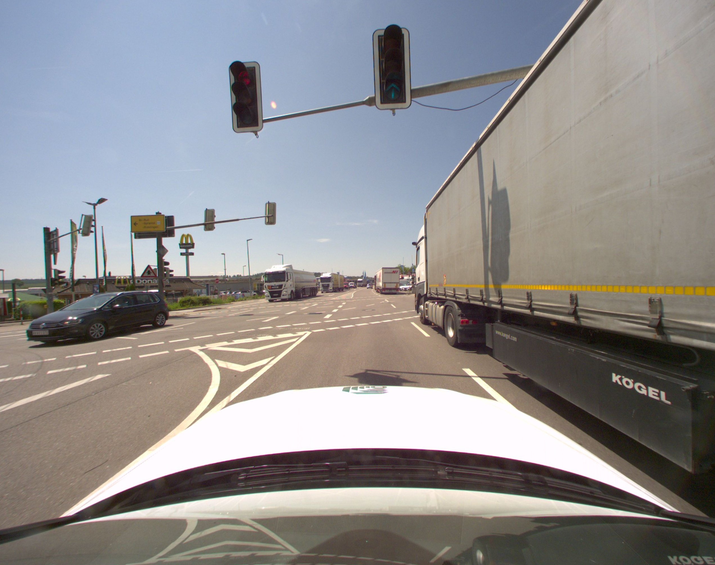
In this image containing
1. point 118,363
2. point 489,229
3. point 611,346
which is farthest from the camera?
point 118,363

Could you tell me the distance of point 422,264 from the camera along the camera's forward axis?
9765mm

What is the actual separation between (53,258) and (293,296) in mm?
17527

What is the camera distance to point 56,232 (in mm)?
17838

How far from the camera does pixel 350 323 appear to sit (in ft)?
34.4

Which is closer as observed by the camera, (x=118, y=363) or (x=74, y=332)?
(x=118, y=363)

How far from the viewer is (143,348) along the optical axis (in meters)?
7.25

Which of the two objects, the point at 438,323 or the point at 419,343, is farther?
the point at 438,323

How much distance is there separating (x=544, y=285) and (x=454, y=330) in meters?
3.56

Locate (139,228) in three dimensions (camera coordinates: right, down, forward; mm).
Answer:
(-12849, -3123, 16360)

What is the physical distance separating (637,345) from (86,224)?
24.1 metres

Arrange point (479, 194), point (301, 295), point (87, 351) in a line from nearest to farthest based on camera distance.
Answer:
point (479, 194) → point (87, 351) → point (301, 295)

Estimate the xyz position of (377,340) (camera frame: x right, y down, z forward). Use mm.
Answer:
(530, 1529, 7286)

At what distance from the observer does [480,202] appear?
15.4 ft

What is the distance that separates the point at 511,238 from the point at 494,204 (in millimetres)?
766

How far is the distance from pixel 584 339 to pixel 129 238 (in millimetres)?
42126

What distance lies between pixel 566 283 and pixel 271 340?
682 centimetres

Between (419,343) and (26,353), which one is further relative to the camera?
(26,353)

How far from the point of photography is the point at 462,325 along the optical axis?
5798 mm

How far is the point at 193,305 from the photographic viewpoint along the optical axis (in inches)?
1047

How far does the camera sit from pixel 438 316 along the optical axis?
7.75m

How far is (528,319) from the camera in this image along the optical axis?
176 inches

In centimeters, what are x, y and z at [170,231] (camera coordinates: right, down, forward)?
(-1143, -308, 1687)
